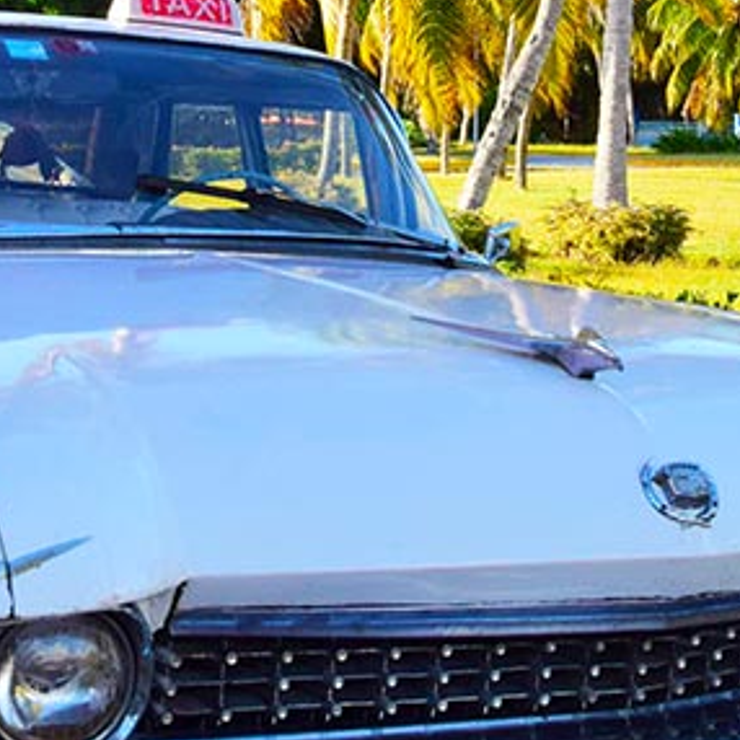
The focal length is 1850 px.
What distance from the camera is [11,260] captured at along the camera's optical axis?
3.40m

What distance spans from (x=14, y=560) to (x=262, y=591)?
0.31m

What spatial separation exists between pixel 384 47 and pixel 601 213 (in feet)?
15.9

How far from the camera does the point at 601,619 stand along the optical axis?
2.44m

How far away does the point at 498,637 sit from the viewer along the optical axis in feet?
7.83

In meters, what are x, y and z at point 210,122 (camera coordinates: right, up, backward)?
(-0.36, 0.56, -4.16)

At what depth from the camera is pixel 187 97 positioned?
4.13 meters

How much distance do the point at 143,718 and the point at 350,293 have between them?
48.6 inches

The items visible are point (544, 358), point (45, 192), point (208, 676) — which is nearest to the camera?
point (208, 676)

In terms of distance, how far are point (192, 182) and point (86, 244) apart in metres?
0.48

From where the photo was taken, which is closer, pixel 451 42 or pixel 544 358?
pixel 544 358

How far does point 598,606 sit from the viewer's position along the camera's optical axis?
244 cm

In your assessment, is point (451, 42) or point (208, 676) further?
point (451, 42)

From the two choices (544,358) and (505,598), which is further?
(544,358)

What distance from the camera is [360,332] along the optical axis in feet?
9.53

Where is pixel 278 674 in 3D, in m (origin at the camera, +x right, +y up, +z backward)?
(-0.11, -0.38, -2.30)

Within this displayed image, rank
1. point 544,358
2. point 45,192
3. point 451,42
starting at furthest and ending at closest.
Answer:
point 451,42 > point 45,192 > point 544,358

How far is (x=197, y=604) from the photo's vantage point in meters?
2.22

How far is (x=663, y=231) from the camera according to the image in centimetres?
1804

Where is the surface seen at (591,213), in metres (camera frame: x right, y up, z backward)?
(2.16, 1.53, -18.16)

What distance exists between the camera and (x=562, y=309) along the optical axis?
3.54 metres

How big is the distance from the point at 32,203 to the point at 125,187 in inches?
9.3

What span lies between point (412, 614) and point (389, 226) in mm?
1986
